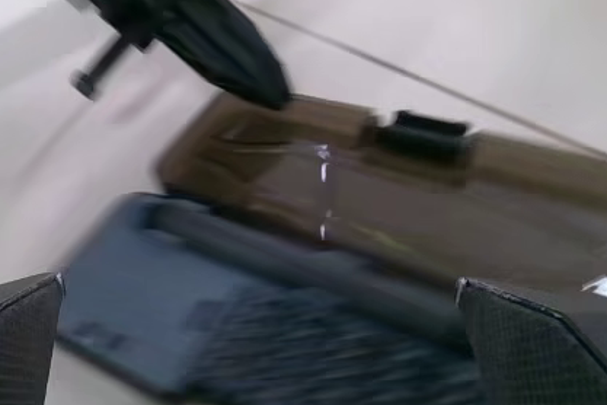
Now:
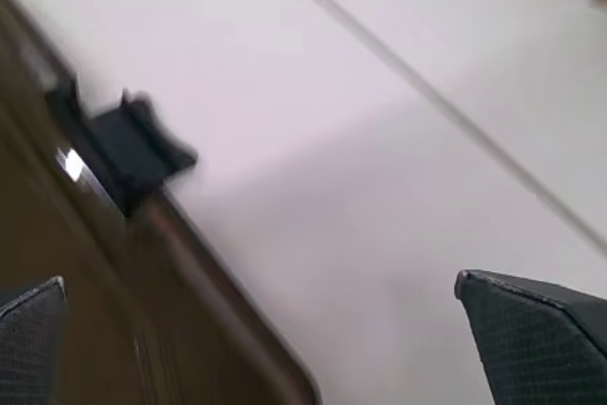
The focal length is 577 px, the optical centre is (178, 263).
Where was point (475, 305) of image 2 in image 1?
on the gripper
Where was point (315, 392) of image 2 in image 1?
hidden
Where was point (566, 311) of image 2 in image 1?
on the gripper
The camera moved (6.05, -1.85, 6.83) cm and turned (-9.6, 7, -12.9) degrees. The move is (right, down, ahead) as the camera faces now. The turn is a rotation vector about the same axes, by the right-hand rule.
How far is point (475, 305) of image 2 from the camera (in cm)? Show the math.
In image 1: it moves with the camera, so can't triangulate
Estimated depth ≈ 9.7 cm
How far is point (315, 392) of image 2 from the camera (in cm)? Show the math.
In image 1: hidden, so can't triangulate
Estimated depth ≈ 14.6 cm
